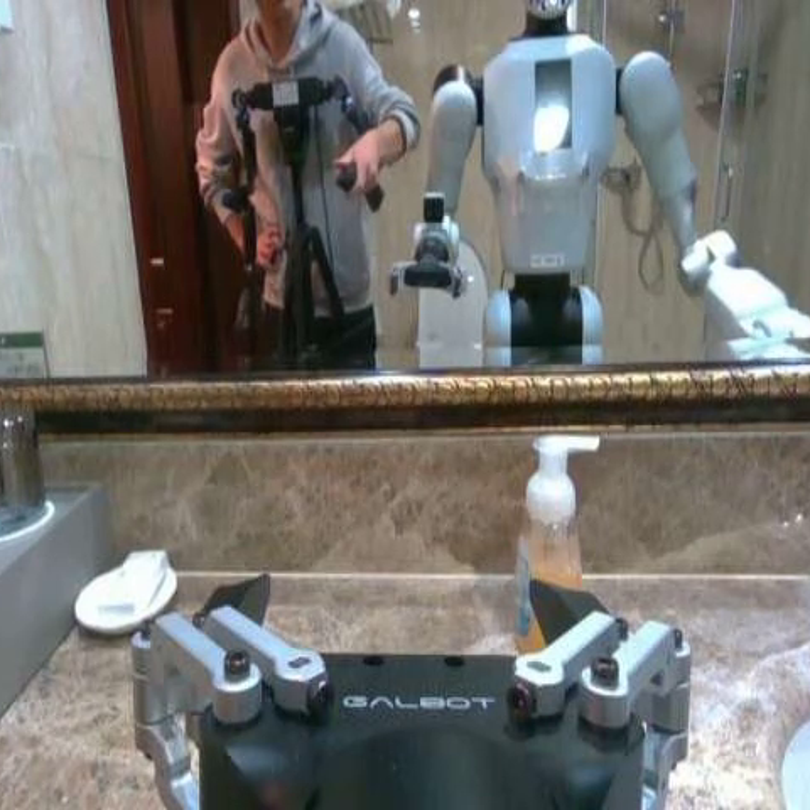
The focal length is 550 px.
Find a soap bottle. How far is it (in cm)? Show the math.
Position in the image: (547, 556)
Endpoints: (518, 540), (579, 548)
Size in pixels = √((579 − 518)² + (548 − 540)²) = 62 px
True size ≈ 4.4 cm
Distance = focal length × true size ÷ size in pixels = 550 × 4.4 ÷ 62 = 39.0 cm
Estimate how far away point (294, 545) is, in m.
0.533
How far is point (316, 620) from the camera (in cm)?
48.1
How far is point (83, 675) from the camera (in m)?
0.439
